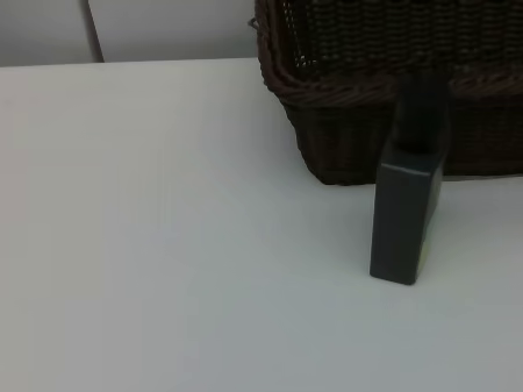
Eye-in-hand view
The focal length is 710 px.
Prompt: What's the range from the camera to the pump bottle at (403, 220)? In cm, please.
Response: 43.5

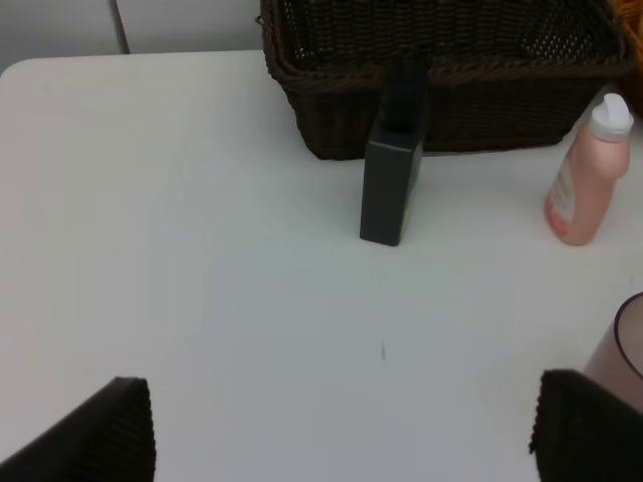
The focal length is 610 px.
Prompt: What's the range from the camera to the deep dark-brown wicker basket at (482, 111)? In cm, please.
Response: 51.1

